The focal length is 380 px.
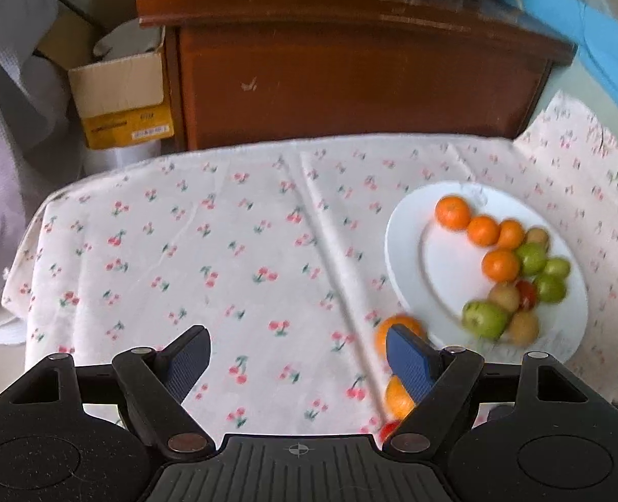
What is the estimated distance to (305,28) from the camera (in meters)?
0.29

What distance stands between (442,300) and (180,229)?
0.22 meters

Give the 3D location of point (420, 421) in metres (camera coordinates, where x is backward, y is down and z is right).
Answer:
(-0.066, 0.033, 0.021)

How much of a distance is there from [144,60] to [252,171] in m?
0.21

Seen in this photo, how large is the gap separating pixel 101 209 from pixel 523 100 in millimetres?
502

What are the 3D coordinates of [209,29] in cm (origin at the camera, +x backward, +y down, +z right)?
(-27.2, -18.5, -8.2)

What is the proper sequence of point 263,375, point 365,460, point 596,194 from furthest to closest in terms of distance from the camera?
point 596,194
point 263,375
point 365,460

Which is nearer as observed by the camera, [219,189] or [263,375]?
[263,375]

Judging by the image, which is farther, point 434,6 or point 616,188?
point 616,188

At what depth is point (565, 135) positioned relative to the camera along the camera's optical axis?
38.2 cm

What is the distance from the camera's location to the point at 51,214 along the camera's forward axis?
0.29 metres

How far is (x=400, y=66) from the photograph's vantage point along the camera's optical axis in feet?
1.12

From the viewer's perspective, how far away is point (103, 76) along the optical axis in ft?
1.24

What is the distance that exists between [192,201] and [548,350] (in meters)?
0.32

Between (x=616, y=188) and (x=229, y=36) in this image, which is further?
(x=616, y=188)

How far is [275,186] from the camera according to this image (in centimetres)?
34.3

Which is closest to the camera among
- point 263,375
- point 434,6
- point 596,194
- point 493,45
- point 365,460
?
point 365,460

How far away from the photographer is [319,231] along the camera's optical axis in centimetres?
31.6

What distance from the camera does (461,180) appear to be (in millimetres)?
384

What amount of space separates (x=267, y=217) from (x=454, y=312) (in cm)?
17.0

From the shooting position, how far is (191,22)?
0.25 m

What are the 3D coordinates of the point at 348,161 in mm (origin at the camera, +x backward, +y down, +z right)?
(-374, -89, 39)

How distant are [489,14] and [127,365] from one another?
431 mm
